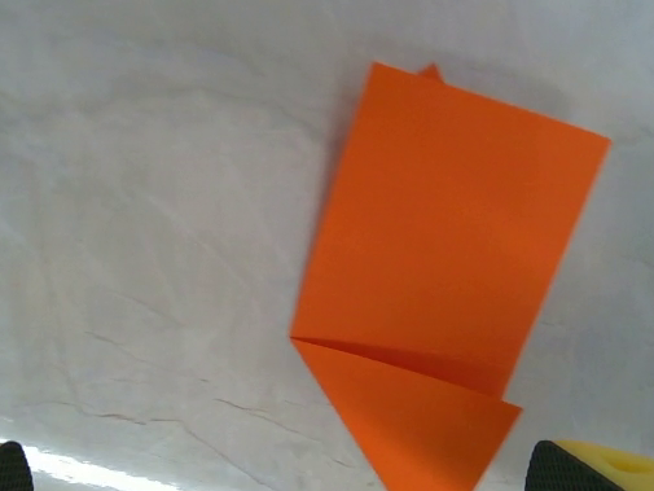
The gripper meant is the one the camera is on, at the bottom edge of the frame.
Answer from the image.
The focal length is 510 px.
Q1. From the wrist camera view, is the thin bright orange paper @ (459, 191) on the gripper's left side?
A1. no

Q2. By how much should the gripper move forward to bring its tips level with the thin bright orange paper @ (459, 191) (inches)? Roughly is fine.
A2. 5

